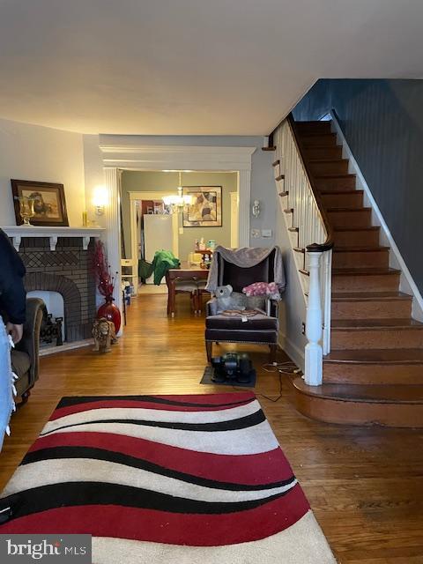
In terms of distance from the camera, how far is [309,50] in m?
2.45

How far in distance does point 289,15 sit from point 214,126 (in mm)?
2244

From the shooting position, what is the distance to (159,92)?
316 centimetres

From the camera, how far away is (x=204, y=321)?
578 centimetres

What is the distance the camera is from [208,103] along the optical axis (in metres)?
3.46

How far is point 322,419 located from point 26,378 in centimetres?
202

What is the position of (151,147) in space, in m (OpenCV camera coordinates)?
(-0.70, -1.57, 4.65)

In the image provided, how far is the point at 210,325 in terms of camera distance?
3785 millimetres

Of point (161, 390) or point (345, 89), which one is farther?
point (345, 89)

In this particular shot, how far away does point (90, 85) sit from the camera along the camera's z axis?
9.87ft

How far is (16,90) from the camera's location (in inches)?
126

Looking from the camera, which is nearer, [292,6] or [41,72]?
[292,6]

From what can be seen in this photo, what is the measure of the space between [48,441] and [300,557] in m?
1.54

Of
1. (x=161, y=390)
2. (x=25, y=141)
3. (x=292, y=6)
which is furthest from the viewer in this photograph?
(x=25, y=141)

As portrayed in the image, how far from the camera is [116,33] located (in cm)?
222

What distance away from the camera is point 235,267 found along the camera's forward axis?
4.48m

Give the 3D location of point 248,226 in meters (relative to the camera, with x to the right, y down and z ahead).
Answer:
(0.45, -0.68, 4.87)

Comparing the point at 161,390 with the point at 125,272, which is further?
the point at 125,272

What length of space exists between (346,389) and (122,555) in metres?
1.80

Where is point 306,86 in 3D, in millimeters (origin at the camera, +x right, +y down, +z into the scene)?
(733, -1510, 3090)

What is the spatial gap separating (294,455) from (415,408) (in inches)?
35.9

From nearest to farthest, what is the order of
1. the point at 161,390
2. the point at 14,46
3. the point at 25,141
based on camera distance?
the point at 14,46, the point at 161,390, the point at 25,141

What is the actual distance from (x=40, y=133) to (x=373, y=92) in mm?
3501
